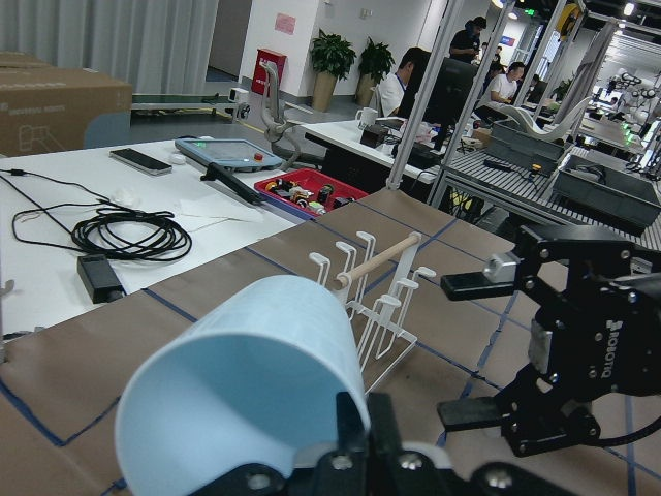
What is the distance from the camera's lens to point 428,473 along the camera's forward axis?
0.361 feet

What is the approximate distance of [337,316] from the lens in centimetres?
19.8

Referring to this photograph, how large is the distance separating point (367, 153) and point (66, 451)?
182.4 centimetres

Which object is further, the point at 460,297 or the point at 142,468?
the point at 460,297

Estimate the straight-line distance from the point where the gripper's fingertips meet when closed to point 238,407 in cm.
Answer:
6.4

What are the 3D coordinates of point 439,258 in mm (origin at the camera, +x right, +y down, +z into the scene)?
(251, 21, 1131)

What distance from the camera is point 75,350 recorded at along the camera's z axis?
0.582 m

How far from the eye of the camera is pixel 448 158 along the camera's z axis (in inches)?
78.35

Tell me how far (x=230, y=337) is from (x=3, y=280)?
745mm

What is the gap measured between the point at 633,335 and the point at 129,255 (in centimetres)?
85.0

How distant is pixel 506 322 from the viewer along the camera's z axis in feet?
3.095

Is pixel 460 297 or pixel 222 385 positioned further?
pixel 460 297

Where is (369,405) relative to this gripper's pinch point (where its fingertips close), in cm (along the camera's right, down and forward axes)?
(-0.1, -1.0, -1.3)

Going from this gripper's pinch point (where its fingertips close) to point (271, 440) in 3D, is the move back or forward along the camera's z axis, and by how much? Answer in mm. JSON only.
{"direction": "forward", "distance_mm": 34}

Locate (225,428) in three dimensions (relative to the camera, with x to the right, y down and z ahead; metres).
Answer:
(-0.043, 0.071, 0.190)

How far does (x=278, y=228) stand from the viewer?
121.5 cm

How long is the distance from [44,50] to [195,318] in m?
3.505

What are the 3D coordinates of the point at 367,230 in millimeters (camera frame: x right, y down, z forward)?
(83, -47, 1164)

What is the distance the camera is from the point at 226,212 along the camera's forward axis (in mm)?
1214

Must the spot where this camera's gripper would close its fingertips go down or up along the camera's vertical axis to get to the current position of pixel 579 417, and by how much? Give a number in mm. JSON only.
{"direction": "down", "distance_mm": 51}

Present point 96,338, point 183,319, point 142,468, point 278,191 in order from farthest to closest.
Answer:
point 278,191
point 183,319
point 96,338
point 142,468

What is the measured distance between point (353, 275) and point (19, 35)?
3.600 m

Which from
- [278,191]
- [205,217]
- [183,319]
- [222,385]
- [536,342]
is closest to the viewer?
[222,385]

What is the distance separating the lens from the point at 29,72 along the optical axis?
2744 millimetres

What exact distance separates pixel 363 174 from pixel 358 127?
1.285 ft

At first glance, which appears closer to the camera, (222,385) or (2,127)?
(222,385)

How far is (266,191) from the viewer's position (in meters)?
1.331
